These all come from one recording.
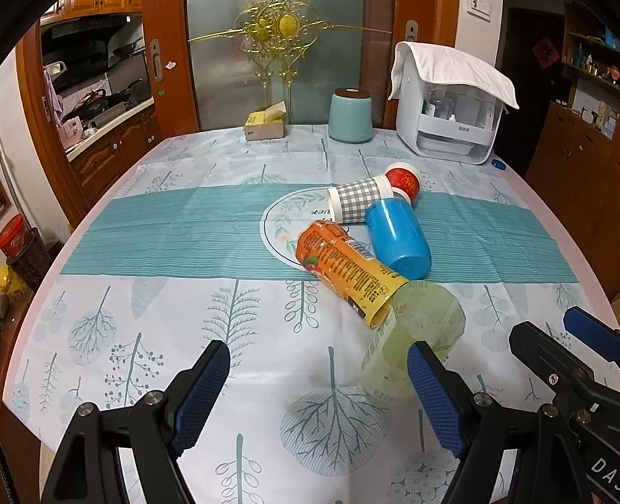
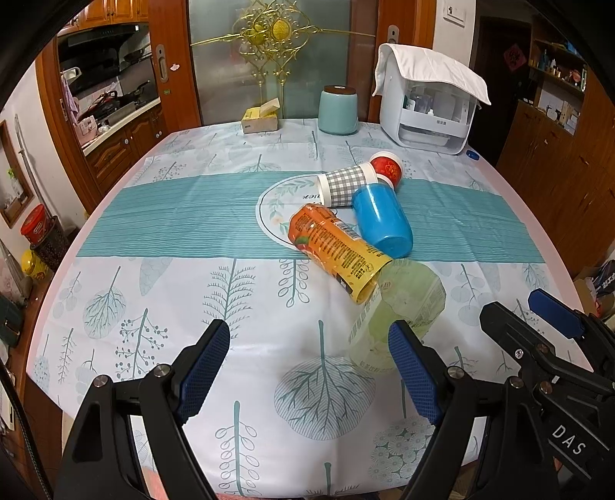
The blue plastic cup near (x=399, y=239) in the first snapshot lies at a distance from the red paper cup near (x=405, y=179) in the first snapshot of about 14.4 cm.
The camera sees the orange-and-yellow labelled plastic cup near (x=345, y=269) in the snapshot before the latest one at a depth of 26.2 cm.
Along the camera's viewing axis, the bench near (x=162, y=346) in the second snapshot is 22.7 cm out.
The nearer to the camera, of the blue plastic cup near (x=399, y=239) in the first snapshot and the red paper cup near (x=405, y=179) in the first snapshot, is the blue plastic cup.
